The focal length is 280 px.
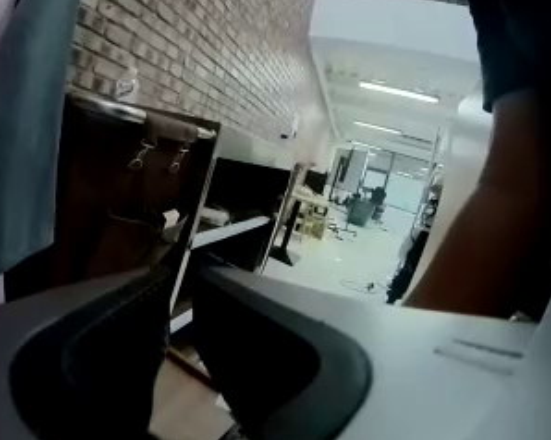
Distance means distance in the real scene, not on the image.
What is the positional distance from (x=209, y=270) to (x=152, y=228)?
0.419 m

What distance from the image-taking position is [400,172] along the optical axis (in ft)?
18.788

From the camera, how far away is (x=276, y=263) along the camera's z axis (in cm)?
387.6

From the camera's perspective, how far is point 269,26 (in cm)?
175.0

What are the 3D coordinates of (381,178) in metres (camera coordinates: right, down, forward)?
(2.194, -0.771, 5.906)

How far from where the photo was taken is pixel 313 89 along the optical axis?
3.942 m

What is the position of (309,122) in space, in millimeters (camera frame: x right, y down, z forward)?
(584, -1475, 4308)

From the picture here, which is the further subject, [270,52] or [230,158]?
[270,52]

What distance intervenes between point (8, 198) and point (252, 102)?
6.288 ft

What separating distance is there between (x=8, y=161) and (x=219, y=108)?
1.425 meters

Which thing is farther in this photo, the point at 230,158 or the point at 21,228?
the point at 230,158

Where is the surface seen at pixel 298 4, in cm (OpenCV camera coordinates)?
(35.6, -198.5, 221.3)

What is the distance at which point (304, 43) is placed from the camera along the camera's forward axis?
9.038 ft

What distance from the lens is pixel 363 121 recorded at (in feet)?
18.192

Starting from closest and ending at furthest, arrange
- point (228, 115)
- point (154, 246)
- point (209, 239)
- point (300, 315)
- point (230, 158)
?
point (300, 315), point (154, 246), point (230, 158), point (209, 239), point (228, 115)

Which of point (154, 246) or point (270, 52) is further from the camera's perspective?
point (270, 52)

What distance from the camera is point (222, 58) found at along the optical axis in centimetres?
131.9

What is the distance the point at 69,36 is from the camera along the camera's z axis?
19.3 cm

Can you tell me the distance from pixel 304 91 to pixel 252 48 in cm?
194.2

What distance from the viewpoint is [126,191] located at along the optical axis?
0.439 m

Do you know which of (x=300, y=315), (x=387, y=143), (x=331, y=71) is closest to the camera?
(x=300, y=315)

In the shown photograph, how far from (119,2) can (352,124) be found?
5579 millimetres

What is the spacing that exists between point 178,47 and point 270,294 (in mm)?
1191
